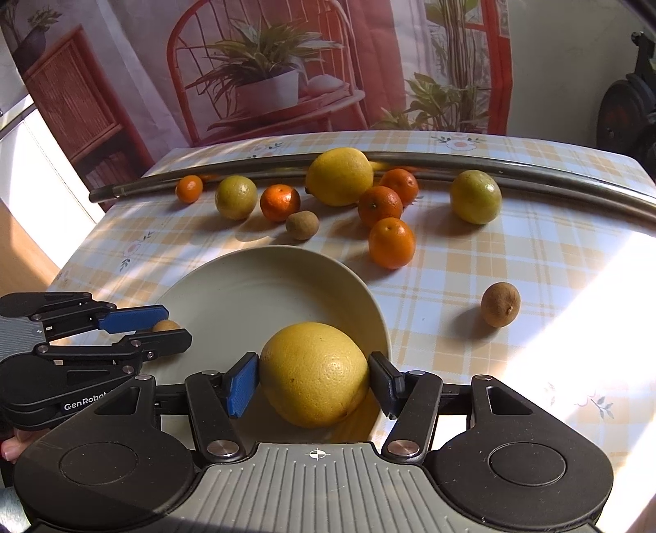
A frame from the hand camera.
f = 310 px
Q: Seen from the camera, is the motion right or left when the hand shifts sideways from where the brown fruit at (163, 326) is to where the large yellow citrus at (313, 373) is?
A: right
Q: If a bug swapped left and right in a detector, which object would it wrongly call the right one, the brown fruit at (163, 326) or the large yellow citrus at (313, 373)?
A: the brown fruit
